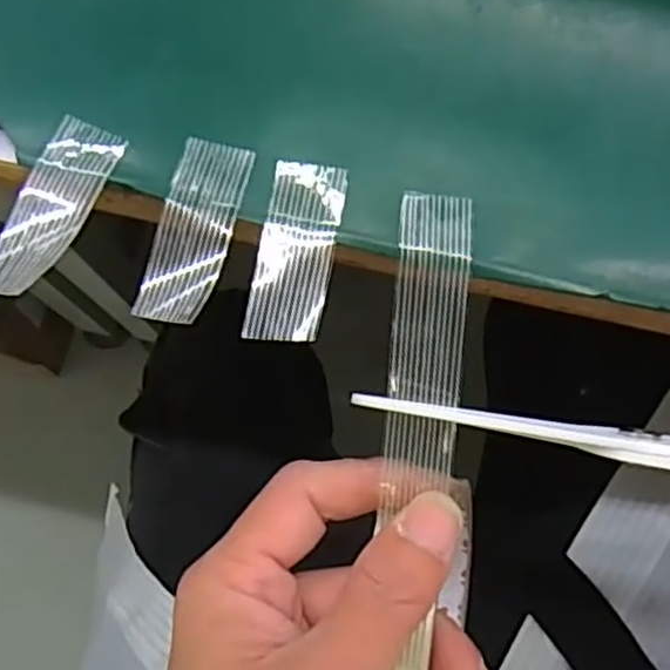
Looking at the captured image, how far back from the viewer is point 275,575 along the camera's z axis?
0.212 m

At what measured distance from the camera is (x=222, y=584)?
207 millimetres

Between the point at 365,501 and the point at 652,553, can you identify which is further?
the point at 652,553

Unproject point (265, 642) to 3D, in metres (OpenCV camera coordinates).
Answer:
(-0.018, 0.079, 0.197)

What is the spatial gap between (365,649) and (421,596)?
0.020 meters

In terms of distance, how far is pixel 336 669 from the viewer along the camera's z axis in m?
0.183

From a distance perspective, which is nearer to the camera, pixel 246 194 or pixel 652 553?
pixel 246 194

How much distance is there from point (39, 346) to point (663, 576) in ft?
2.449

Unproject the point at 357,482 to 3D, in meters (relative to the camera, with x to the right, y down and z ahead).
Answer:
(0.006, 0.043, 0.223)

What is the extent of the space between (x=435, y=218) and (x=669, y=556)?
242 millimetres

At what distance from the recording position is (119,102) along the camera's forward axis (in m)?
0.226

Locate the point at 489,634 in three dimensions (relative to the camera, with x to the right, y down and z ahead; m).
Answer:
(0.071, 0.137, 0.352)

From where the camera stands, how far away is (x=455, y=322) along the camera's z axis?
0.217 meters

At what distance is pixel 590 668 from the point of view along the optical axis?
329mm

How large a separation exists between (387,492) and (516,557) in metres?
0.187

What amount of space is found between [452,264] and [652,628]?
22.7 centimetres

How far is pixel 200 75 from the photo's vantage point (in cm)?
23.1

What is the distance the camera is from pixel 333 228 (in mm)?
216

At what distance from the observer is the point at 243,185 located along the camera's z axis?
8.58 inches

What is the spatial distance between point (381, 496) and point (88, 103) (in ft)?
0.464
